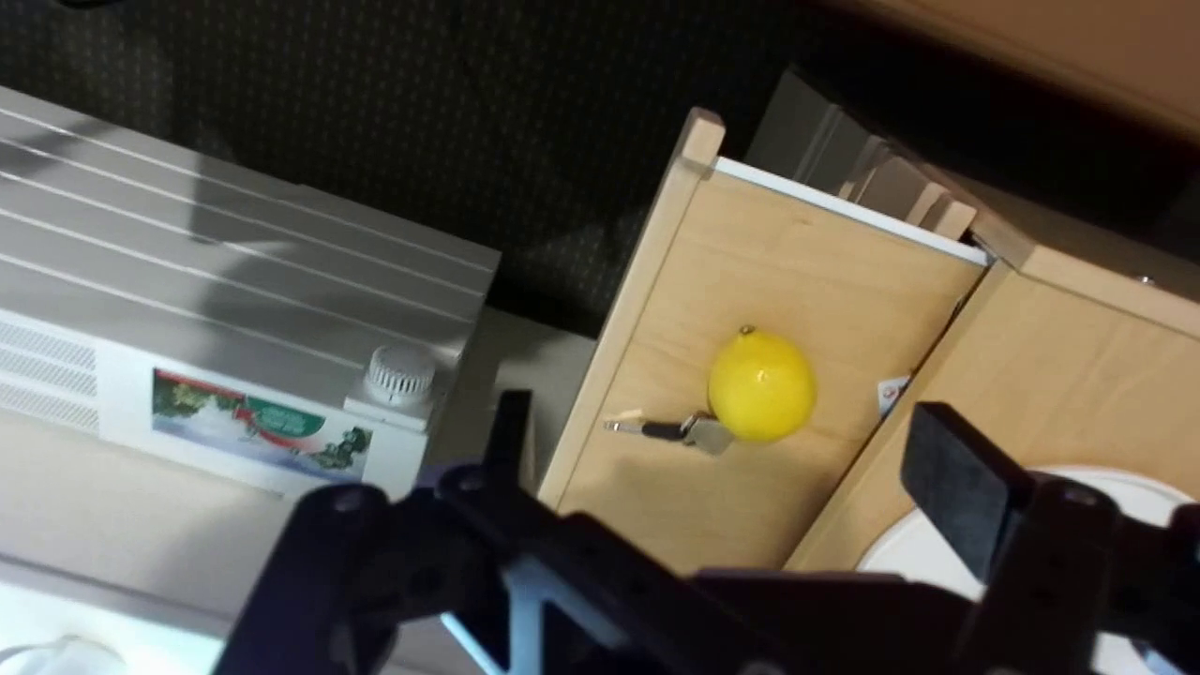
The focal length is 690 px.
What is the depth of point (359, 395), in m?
0.651
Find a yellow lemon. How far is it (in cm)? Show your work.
Position in the image: (760, 378)
Edges: (722, 348), (800, 426)
Apparent span = √((800 - 722)² + (426 - 348)²) = 110 px
True span ≈ 7.2 cm
Depth = focal length × true span / apparent span = 690 × 7.2 / 110 = 45.2 cm
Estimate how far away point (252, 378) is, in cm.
62.4
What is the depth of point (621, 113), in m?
1.077
